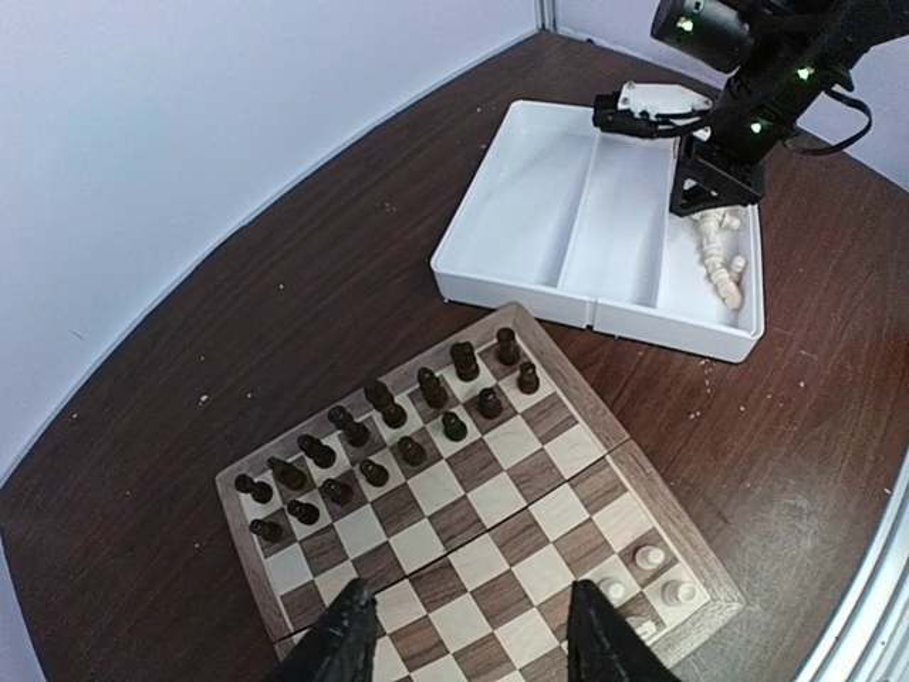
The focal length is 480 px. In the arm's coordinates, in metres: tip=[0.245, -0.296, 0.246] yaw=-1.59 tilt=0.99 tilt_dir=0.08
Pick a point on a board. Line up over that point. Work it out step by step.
Board: pixel (475, 540)
Going straight down, the gripper lands at: (521, 615)
Offset right in the image ≈ -0.029 m
Offset up in the image ≈ 0.049 m
Image right, in the arm's axes = (cos(yaw), sin(yaw)) = (cos(-1.59), sin(-1.59)) = (-0.019, -1.000)
Image up, in the arm's axes = (-sin(yaw), cos(yaw)) = (1.000, -0.019)
Move = offset right × image right + offset up × image up = -0.029 × (-0.019, -1.000) + 0.049 × (1.000, -0.019) = (0.050, 0.028) m
Goal = tip + move = (0.245, -0.296) + (0.050, 0.028) = (0.295, -0.268) m
Distance to move = √(0.050² + 0.028²) = 0.057 m
Lined up to begin with (within 0.02 m)? 0.057 ≥ 0.02, so no
